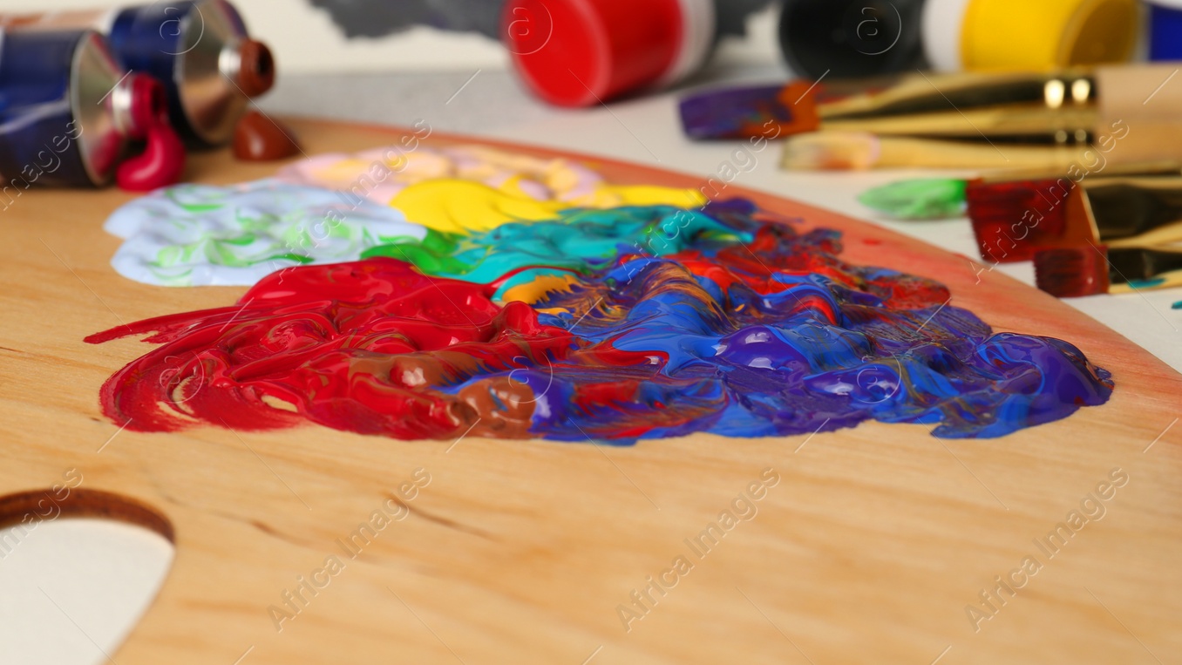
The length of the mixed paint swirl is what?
It measures roughly 15 cm.
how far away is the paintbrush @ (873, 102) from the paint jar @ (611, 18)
Estimated: 6 cm.
